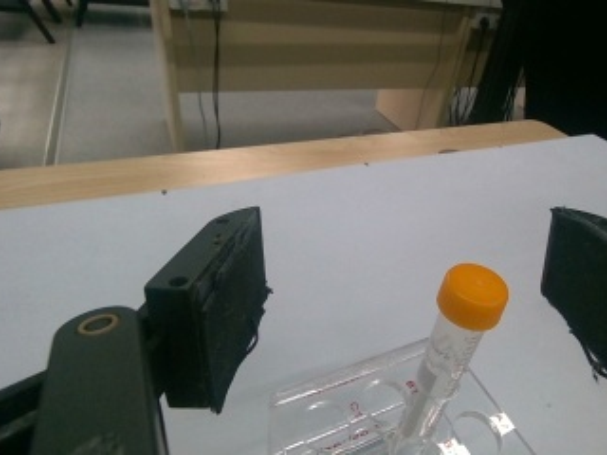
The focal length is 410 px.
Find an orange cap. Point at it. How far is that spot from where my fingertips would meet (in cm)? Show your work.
Where the fingertips would meet: pixel (398, 234), depth ≈ 11.2 cm
Orange cap: pixel (473, 294), depth ≈ 12.8 cm
Ahead = object depth - fingertip depth = 12.8 - 11.2 = 1.6 cm
Right of the fingertips ≈ 2.5 cm
Down from the fingertips ≈ 1.9 cm
Straight-line distance = √(ahead² + right² + down²) = √(1.6² + 2.5² + 1.9²) = 3.5 cm
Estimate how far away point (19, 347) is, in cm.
22.0
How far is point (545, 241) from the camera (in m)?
0.376
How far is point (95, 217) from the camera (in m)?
0.314
